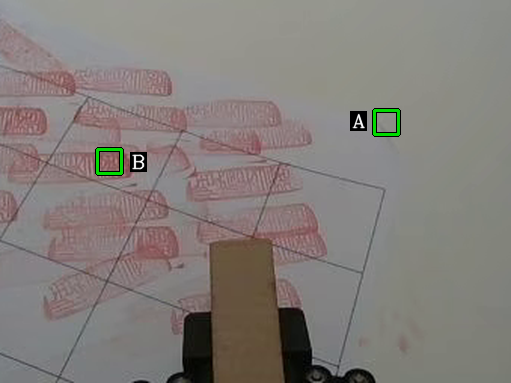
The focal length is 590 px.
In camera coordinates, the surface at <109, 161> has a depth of 22.2 centimeters.
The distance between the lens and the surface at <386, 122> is 24.8 centimeters.
